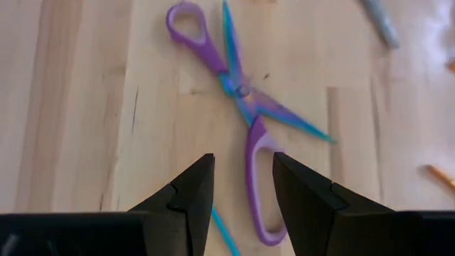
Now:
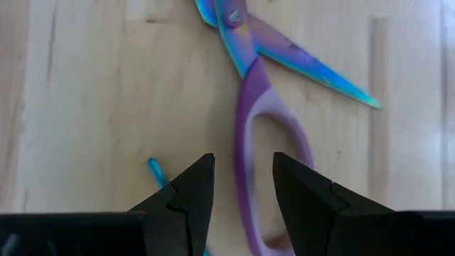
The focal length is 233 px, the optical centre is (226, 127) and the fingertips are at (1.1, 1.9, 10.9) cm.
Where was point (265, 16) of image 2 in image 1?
[262, 88]
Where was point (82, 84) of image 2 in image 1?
[151, 134]
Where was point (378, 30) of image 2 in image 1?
[332, 95]
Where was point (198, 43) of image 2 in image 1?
[222, 107]
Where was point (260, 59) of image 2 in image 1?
[260, 115]
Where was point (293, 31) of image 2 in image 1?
[280, 98]
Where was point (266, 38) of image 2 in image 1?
[264, 102]
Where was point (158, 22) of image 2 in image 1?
[197, 94]
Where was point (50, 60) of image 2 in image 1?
[134, 119]
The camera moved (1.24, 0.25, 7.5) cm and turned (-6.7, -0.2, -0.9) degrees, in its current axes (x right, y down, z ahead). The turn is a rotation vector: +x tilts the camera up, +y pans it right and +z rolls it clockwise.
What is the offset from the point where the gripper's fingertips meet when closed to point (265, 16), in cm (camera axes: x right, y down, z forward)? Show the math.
Match in image 1: (262, 88)
Lens distortion: small
Without the rotation = (262, 88) rotated by (6.7, 0.2, 0.9) degrees = (265, 60)
Shift in y = 60 - 16 = 44 px
Pixels from centre = 60 - 127 = -67 px
Depth = (focal length * move down - pixels from centre * move ahead) / shift = (233 * 0.25 - (-67) * 7.5) / 44 = (58.25 - (-502.5)) / 44 = 560.75 / 44 = 12.7 cm
Right of the camera = (x - centre x) * depth / focal length = (265 - 226) * 12.7 / 233 = 2.1 cm
Down from the camera = (y - centre y) * depth / focal length = (16 - 127) * 12.7 / 233 = -6.1 cm
From the fingertips = (right, down, depth) - fingertips = (2.1, -6.1, 12.7) - (1.1, 1.9, 10.9) = (1.0, -8.0, 1.8) cm
Between the fingers? no
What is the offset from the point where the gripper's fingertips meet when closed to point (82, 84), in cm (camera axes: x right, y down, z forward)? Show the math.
Match in image 1: (151, 134)
Lens distortion: small
Without the rotation = (151, 134) rotated by (6.7, 0.2, 0.9) degrees = (152, 106)
Shift in x = 152 - 82 = 70 px
Pixels from centre = 152 - 226 = -74 px
Depth = (focal length * move right - pixels from centre * move ahead) / shift = (233 * 1.24 - (-74) * 7.5) / 70 = (288.92 - (-555)) / 70 = 843.92 / 70 = 12.1 cm
Right of the camera = (x - centre x) * depth / focal length = (82 - 226) * 12.1 / 233 = -7.5 cm
Down from the camera = (y - centre y) * depth / focal length = (84 - 127) * 12.1 / 233 = -2.2 cm
From the fingertips = (right, down, depth) - fingertips = (-7.5, -2.2, 12.1) - (1.1, 1.9, 10.9) = (-8.6, -4.1, 1.2) cm
Between the fingers? no
